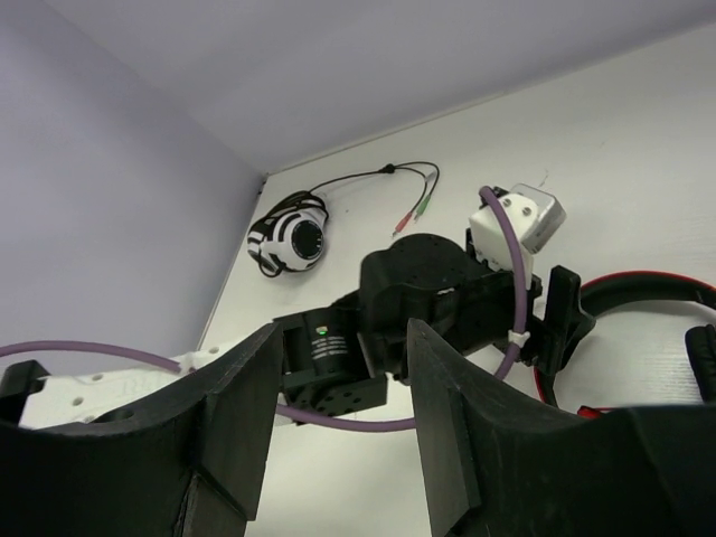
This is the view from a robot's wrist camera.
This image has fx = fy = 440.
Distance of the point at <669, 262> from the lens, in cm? Along the camera's viewing axis, the point at <669, 262> is 42.4 centimeters out.
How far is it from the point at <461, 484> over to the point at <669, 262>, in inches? A string stretched from the point at <461, 484> to the point at <669, 262> would measure 18.0 inches.
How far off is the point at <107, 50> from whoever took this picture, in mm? In this image, the depth of the point at <107, 50> is roughly 844 millimeters.
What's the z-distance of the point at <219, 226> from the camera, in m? The range from the camera to the point at <219, 226> is 1.004 meters.
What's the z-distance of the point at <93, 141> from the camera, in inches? In camera coordinates, the point at <93, 141> has a depth of 32.1 inches.
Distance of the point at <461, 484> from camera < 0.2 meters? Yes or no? Yes
